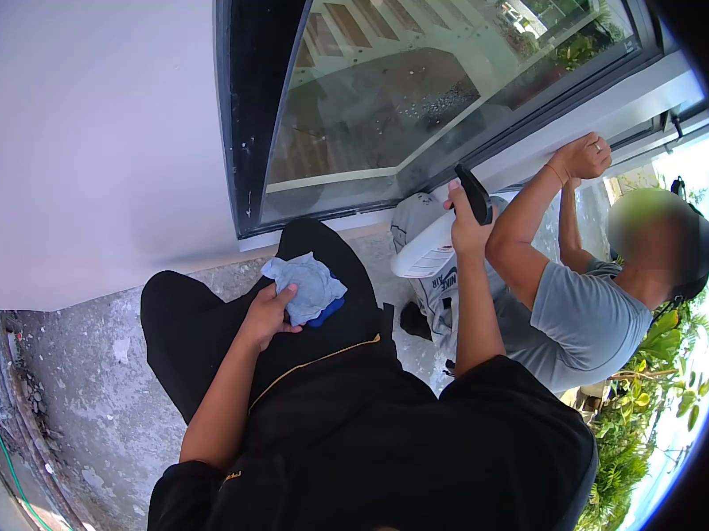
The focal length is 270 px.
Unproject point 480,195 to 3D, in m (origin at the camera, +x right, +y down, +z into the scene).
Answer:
(0.176, -0.093, 0.339)

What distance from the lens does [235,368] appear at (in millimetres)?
349

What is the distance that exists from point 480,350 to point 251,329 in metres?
0.343

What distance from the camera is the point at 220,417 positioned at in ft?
1.012

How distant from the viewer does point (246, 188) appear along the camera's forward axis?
0.353 metres

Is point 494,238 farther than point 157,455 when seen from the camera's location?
No

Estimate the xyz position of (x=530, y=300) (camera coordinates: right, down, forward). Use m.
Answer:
(0.281, 0.055, 0.365)

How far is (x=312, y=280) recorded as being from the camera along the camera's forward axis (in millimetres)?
491

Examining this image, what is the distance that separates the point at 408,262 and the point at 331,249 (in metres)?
0.188

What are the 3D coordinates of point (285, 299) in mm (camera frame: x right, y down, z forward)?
(-111, 55, 428)

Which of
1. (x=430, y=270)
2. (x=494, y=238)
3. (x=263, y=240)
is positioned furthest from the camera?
(x=263, y=240)

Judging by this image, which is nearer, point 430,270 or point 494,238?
point 494,238

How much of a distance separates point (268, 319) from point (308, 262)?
0.145 meters

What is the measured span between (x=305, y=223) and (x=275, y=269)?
19.5cm

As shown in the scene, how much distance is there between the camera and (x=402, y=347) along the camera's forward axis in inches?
35.42

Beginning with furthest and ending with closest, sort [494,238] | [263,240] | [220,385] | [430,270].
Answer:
[263,240]
[430,270]
[494,238]
[220,385]

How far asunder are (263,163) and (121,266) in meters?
0.679

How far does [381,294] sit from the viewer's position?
892 mm

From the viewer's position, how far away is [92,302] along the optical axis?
53.6 centimetres

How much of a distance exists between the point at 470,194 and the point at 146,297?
57.7cm

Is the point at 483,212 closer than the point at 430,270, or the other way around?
the point at 483,212

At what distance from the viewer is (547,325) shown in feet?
1.108

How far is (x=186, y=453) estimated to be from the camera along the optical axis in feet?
0.915
